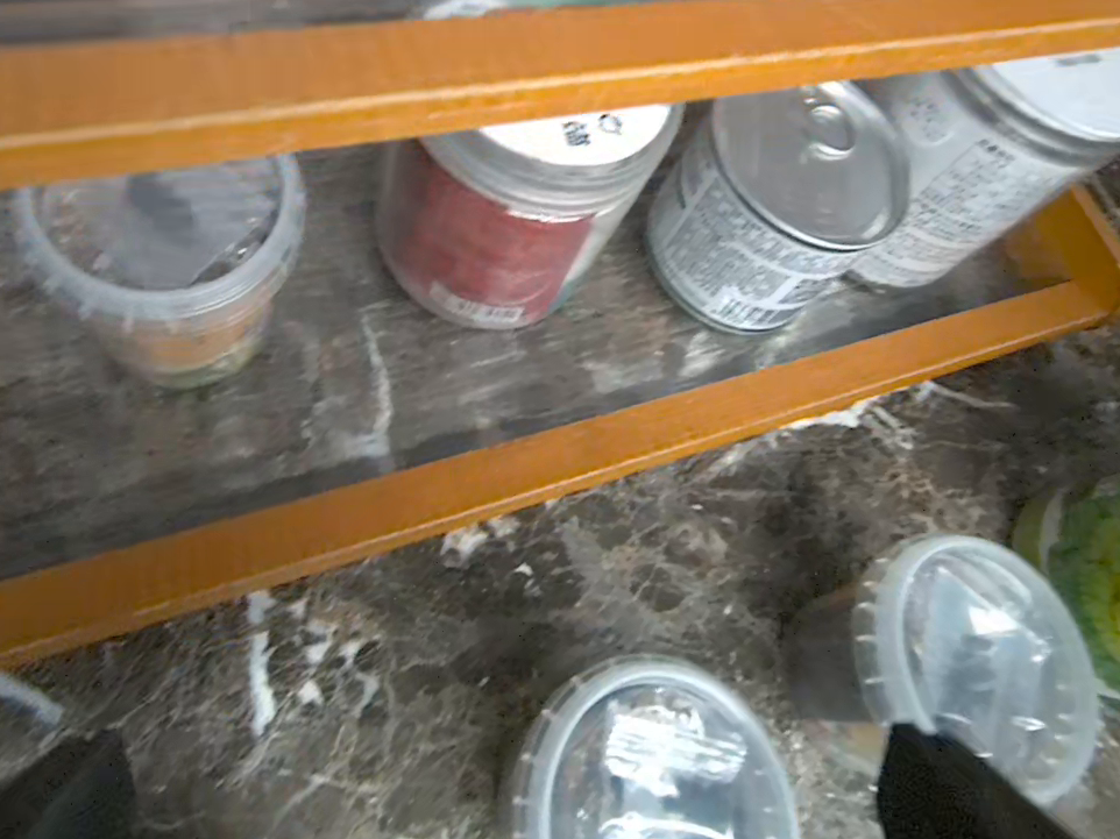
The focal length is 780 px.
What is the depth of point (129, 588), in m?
0.216
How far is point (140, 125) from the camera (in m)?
0.118
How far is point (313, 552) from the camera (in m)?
0.229
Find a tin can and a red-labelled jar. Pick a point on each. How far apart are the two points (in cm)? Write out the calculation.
Tin can: at (786, 189), depth ≈ 26.4 cm
Red-labelled jar: at (507, 204), depth ≈ 21.9 cm
Offset across the image ≈ 9.5 cm
Depth offset = 26.4 − 21.9 = 4.5 cm
Total distance = √(offset across the image² + depth offset²) = √(9.5² + 4.5²) = 10.5 cm
